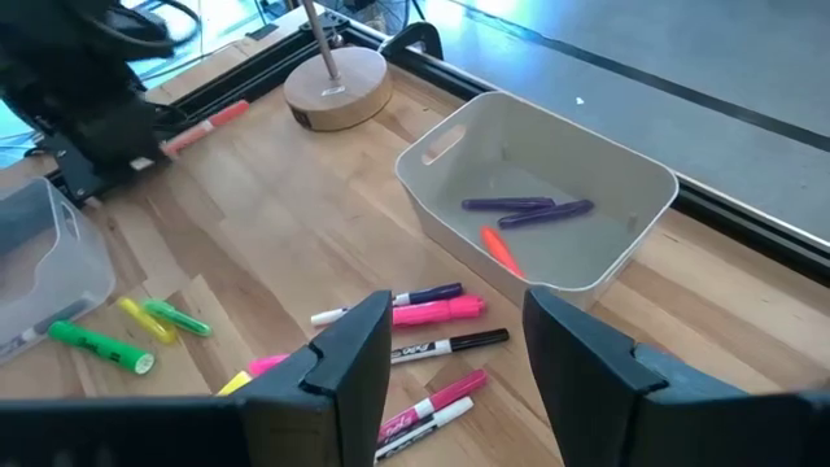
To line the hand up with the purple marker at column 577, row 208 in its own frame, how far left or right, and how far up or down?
13.3 cm to the right, then 5.9 cm down.
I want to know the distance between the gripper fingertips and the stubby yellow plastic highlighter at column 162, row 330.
38.7 cm.
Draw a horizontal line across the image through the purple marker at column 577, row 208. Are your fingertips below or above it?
Below.
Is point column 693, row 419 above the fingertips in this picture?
No.
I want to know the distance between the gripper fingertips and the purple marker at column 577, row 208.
31.6 cm.
